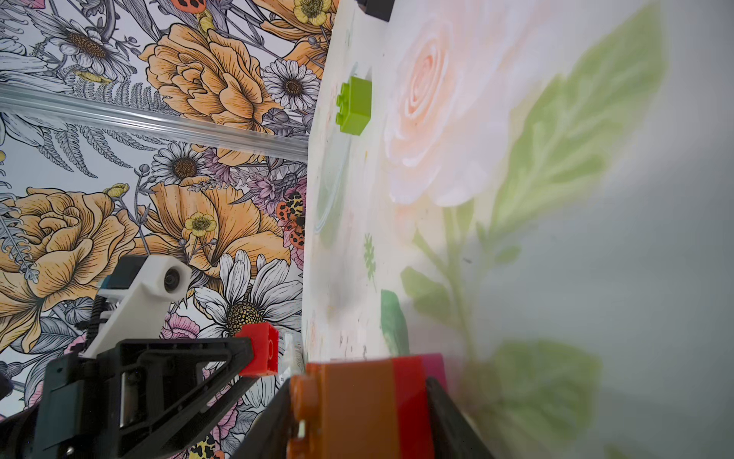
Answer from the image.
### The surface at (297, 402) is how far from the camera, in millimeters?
72 millimeters

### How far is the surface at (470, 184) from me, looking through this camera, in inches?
4.0 inches

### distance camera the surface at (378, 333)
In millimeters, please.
177 millimeters

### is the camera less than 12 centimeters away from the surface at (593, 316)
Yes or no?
Yes

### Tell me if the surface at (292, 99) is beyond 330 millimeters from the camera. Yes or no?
Yes

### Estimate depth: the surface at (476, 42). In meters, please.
0.101 meters

